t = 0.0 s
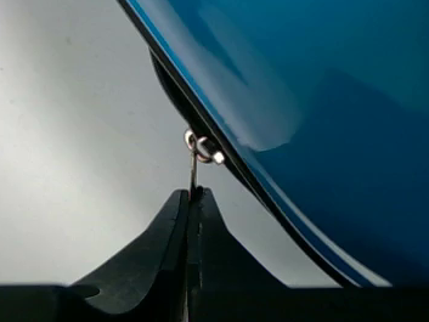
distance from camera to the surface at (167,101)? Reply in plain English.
The distance from the camera to the surface at (167,101) is 27.7 cm.
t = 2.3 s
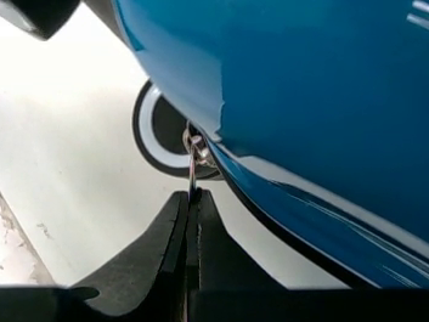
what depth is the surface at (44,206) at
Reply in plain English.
The surface at (44,206) lies at roughly 29.1 cm from the camera.
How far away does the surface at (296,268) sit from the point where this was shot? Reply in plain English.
Relative to the camera, the surface at (296,268) sits at a depth of 23.2 cm.
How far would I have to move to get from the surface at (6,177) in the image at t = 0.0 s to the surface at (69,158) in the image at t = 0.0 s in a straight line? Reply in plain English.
The real-world distance between the surface at (6,177) in the image at t = 0.0 s and the surface at (69,158) in the image at t = 0.0 s is approximately 4.5 cm.
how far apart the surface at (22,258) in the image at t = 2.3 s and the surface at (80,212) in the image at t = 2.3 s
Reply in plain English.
The direct distance between the surface at (22,258) in the image at t = 2.3 s and the surface at (80,212) in the image at t = 2.3 s works out to 4.7 cm.
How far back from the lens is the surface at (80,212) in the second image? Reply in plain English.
The camera is separated from the surface at (80,212) in the second image by 28.1 cm.
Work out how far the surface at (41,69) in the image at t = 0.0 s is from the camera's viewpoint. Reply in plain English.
The depth at the surface at (41,69) in the image at t = 0.0 s is 30.3 cm.
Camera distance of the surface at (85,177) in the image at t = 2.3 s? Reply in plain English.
Along the camera's viewing axis, the surface at (85,177) in the image at t = 2.3 s is 28.5 cm out.
